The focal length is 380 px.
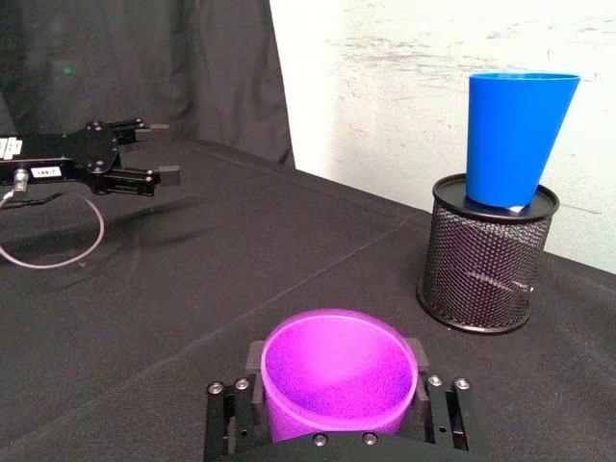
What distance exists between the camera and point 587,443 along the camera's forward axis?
0.667 feet

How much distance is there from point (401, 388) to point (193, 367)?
166 millimetres

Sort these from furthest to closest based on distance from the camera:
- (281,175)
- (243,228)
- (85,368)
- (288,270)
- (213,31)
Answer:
1. (213,31)
2. (281,175)
3. (243,228)
4. (288,270)
5. (85,368)

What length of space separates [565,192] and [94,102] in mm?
860

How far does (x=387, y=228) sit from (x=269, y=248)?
0.14 m

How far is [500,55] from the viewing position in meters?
0.60

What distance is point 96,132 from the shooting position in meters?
0.37

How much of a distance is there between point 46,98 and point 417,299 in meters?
0.75

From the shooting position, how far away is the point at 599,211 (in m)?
0.57

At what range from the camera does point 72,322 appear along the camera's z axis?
0.31 meters

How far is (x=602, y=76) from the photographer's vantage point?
0.52m

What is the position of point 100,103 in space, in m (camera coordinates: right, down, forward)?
(-0.409, -0.254, 0.744)

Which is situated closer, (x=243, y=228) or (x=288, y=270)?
(x=288, y=270)

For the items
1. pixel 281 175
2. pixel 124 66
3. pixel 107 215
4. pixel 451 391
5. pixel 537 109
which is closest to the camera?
pixel 451 391

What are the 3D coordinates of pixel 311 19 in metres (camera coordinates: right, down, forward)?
(0.009, -0.502, 0.892)

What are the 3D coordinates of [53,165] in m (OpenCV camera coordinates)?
(-0.223, -0.059, 0.330)

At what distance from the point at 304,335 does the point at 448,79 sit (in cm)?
66.4

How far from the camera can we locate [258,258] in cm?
39.1

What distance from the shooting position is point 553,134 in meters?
0.23

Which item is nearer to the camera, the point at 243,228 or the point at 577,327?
the point at 577,327

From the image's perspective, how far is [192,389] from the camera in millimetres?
244

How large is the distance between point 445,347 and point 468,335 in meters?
0.02

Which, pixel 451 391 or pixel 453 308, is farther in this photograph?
pixel 453 308
